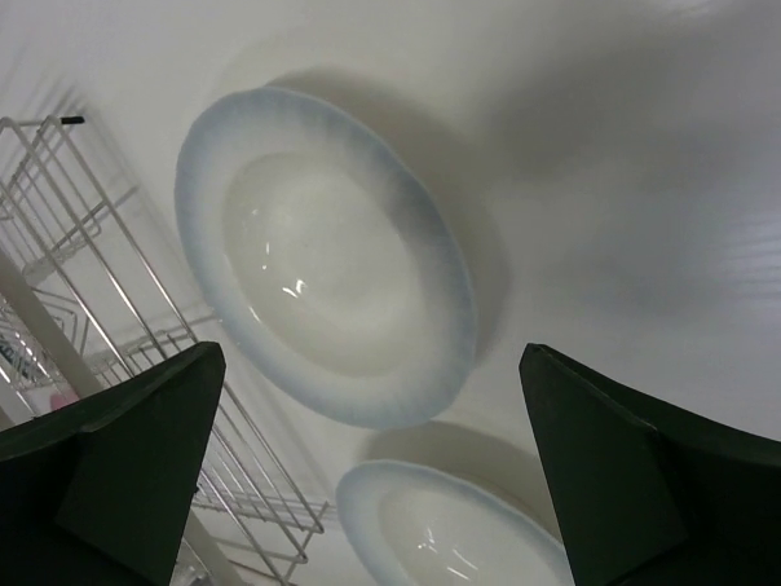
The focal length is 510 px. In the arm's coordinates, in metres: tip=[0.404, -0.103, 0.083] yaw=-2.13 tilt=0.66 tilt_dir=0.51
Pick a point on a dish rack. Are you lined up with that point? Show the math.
Dish rack: pixel (98, 261)
Where the gripper would land, going straight down: (495, 232)
Offset right in the image ≈ -0.351 m
Offset up in the image ≈ -0.123 m
Image right, in the arm's axes = (cos(yaw), sin(yaw)) = (cos(-2.13), sin(-2.13)) = (-0.531, -0.848)
Image up, in the arm's axes = (-sin(yaw), cos(yaw)) = (0.848, -0.531)
Move = offset right × image right + offset up × image up = -0.351 × (-0.531, -0.848) + (-0.123) × (0.848, -0.531) = (0.082, 0.363) m
New position = tip + move = (0.404, -0.103) + (0.082, 0.363) = (0.486, 0.260) m
Length of the move = √(0.082² + 0.363²) = 0.372 m
Lined up (within 0.02 m)? 0.372 ≥ 0.02, so no
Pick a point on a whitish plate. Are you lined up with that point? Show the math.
Whitish plate: pixel (325, 256)
Where the gripper would land, going straight down: (495, 232)
Offset right in the image ≈ -0.094 m
Offset up in the image ≈ -0.040 m
Image right, in the arm's axes = (cos(yaw), sin(yaw)) = (cos(-2.13), sin(-2.13)) = (-0.531, -0.848)
Image up, in the arm's axes = (-sin(yaw), cos(yaw)) = (0.848, -0.531)
Move = offset right × image right + offset up × image up = -0.094 × (-0.531, -0.848) + (-0.040) × (0.848, -0.531) = (0.016, 0.101) m
New position = tip + move = (0.404, -0.103) + (0.016, 0.101) = (0.420, -0.002) m
Length of the move = √(0.016² + 0.101²) = 0.102 m
Lined up (within 0.02 m)? 0.102 ≥ 0.02, so no
